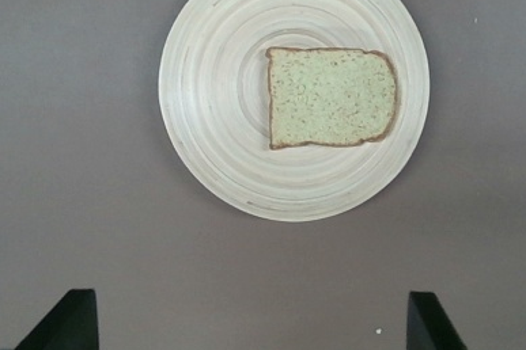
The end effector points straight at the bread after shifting 6.3 cm right and 5.5 cm up.
